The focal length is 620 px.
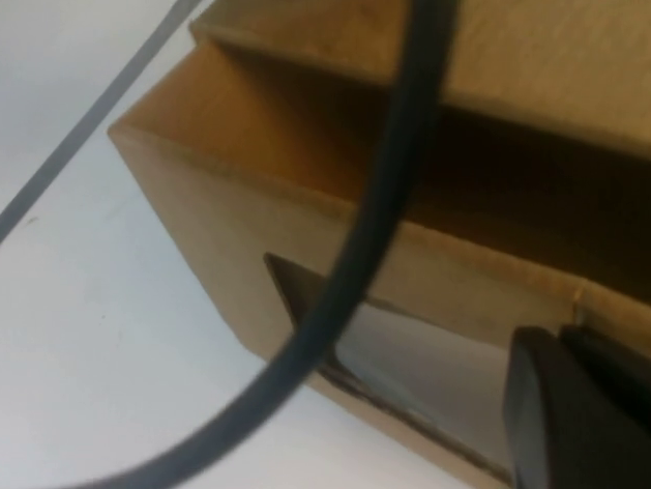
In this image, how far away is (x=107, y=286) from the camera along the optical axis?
500 mm

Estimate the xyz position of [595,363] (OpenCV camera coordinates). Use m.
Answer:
(0.042, 0.019, 0.099)

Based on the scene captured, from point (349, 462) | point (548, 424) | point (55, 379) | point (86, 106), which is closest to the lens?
point (548, 424)

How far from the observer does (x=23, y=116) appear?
2.065 feet

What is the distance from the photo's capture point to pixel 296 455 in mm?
386

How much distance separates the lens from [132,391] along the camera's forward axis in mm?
436

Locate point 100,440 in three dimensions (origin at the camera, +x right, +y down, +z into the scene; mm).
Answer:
(-151, 132, 420)

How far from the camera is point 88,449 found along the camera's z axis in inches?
16.48

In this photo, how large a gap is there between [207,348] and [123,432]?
77 millimetres

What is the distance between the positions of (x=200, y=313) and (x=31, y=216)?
0.216 m

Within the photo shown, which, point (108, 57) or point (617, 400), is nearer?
point (617, 400)

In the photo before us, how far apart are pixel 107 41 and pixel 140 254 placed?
0.290 metres

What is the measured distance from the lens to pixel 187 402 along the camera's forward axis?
42.1 centimetres

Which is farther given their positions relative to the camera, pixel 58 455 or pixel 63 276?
pixel 63 276

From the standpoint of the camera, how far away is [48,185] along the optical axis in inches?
22.87

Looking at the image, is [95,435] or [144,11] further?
[144,11]

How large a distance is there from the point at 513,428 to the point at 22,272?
0.508m

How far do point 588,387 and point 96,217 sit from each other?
1.708 ft

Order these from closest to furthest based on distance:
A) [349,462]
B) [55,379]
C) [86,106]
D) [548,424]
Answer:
[548,424] < [349,462] < [55,379] < [86,106]

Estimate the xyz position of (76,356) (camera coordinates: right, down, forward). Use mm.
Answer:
(-186, 84, 466)

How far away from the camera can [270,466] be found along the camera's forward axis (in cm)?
38.5

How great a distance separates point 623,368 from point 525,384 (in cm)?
1.6

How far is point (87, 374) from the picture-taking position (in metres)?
0.454
